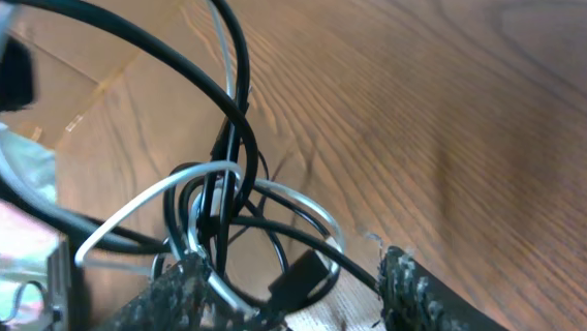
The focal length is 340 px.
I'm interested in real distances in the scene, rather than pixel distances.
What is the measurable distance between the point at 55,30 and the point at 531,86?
0.823 metres

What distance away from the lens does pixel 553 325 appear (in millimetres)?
225

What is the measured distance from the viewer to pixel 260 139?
1.426 ft

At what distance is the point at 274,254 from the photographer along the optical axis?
35.6cm

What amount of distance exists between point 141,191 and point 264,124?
0.242 m

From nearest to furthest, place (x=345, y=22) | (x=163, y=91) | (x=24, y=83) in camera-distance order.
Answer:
1. (x=24, y=83)
2. (x=345, y=22)
3. (x=163, y=91)

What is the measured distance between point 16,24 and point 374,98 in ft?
2.363

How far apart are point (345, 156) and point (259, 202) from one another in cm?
11.1

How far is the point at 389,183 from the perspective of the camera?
321 millimetres

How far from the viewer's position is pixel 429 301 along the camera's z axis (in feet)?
0.221

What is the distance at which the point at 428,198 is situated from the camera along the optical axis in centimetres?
29.8

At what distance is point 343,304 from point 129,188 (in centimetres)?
41.4

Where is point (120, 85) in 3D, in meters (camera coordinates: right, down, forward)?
(-0.391, -0.181, 0.740)

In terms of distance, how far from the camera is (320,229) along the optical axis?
13.16 inches

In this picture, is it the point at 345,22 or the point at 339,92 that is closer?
the point at 339,92

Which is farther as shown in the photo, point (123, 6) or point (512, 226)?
point (123, 6)

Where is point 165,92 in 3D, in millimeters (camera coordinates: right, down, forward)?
(-237, -135, 613)

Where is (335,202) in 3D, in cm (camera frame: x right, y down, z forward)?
(4.2, 3.7, 34.3)

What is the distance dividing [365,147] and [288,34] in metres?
0.240

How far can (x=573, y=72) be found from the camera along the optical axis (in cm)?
27.8

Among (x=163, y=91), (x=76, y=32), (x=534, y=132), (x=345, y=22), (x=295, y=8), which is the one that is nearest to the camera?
(x=534, y=132)

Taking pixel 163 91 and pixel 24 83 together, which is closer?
pixel 24 83

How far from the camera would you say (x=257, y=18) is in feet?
1.822
